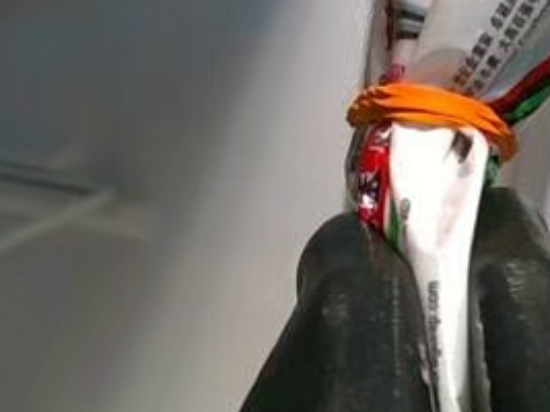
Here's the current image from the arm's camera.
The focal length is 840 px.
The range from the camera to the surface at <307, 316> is 7.2 cm.
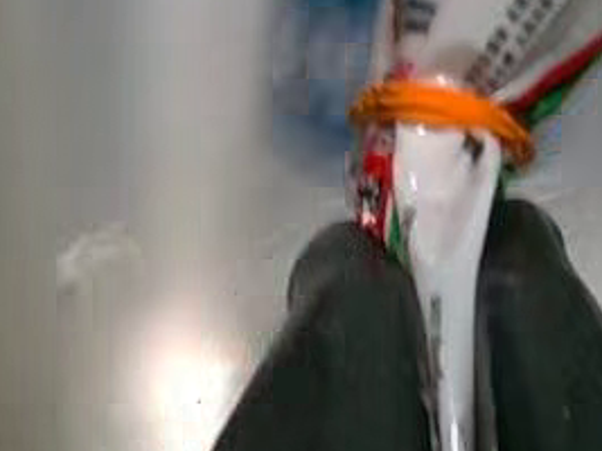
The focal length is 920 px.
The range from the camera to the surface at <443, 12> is 8.2 cm.
